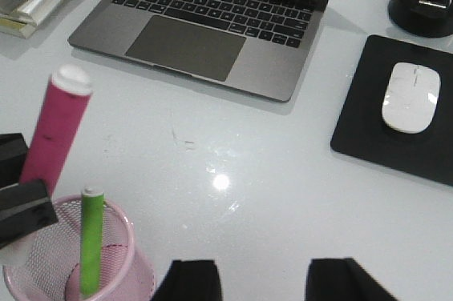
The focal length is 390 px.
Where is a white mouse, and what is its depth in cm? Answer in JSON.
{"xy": [410, 99], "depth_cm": 45.6}
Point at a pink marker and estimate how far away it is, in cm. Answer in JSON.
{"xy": [70, 90], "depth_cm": 14.9}
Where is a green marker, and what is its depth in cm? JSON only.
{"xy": [91, 194], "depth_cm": 28.3}
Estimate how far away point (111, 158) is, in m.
0.44
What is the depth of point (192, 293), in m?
0.09
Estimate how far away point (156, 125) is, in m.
0.46
